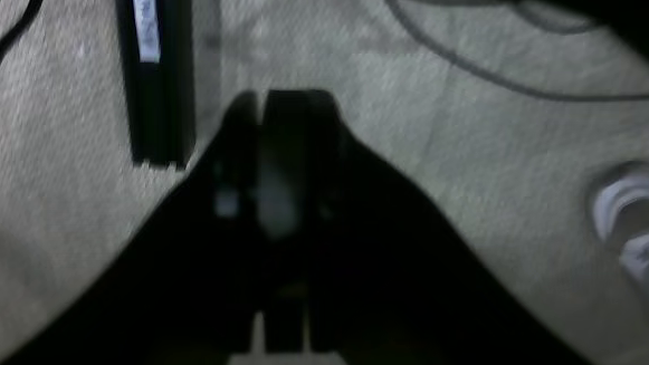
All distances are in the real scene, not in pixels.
### How long would a straight line from the spot at (593, 133) to the spot at (582, 252) be? Reply in plain English.
The distance from the spot at (593, 133) to the spot at (582, 252) is 17.6cm.

### What's the depth to the spot at (425, 18)? Reply in plain English.
The camera sees the spot at (425, 18) at a depth of 58.1cm.

### does the spot at (492, 200) sit closer to the lens than the spot at (527, 31) does
Answer yes or no.
No

### Say the depth of the spot at (593, 133). Reply in plain English.
The distance from the camera to the spot at (593, 133) is 65.9cm.

### Looking at this photo, what's the depth of the spot at (334, 12)? Reply in plain English.
From the lens, the spot at (334, 12) is about 58.2cm away.

### Which of the spot at (471, 108) or the spot at (582, 252) is the shorter distance from the camera? Reply in plain English.
Between the spot at (471, 108) and the spot at (582, 252), the lens is nearest to the spot at (471, 108).

